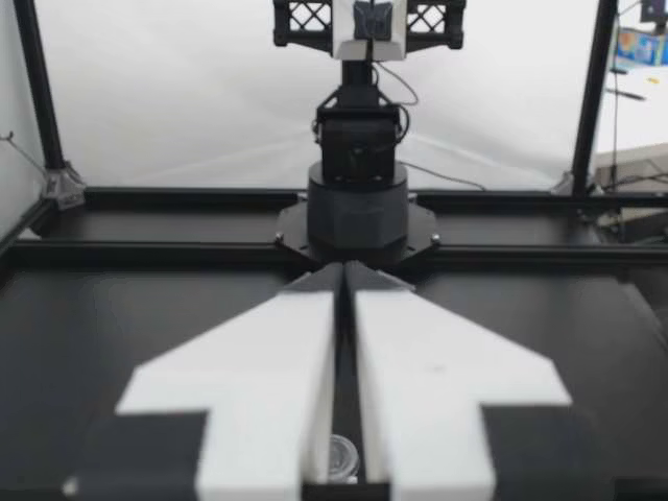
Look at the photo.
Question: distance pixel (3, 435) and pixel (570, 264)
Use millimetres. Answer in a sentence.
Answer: The real-world distance between pixel (3, 435) and pixel (570, 264) is approximately 594mm.

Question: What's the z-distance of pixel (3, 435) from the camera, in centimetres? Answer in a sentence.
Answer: From where the picture was taken, pixel (3, 435) is about 52.4cm away.

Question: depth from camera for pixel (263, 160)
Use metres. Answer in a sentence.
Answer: The distance between the lens and pixel (263, 160) is 1.051m.

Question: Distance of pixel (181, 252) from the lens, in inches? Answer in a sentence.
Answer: Pixel (181, 252) appears at a camera distance of 30.5in.

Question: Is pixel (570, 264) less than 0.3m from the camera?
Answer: No.

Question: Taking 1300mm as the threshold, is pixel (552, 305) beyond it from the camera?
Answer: No.

